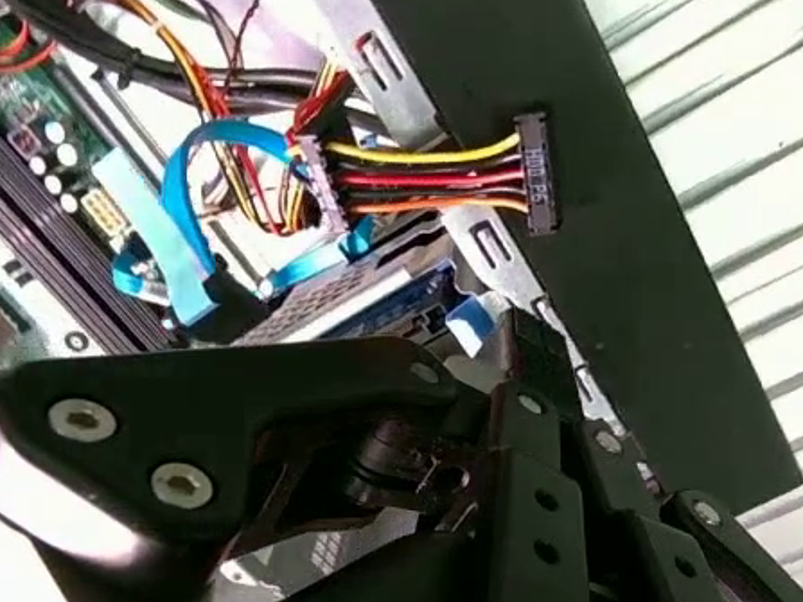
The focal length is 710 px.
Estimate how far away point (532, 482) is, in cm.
9.5
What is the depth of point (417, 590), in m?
0.080
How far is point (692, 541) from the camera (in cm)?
10.2
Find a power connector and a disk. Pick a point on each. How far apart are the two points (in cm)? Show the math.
Power connector: pixel (530, 162), depth ≈ 14.2 cm
Disk: pixel (370, 304), depth ≈ 20.2 cm
Offset in the image plane ≈ 4.5 cm
Depth offset = 20.2 - 14.2 = 6.0 cm
Total distance = √(offset in the image plane² + depth offset²) = √(4.5² + 6.0²) = 7.5 cm
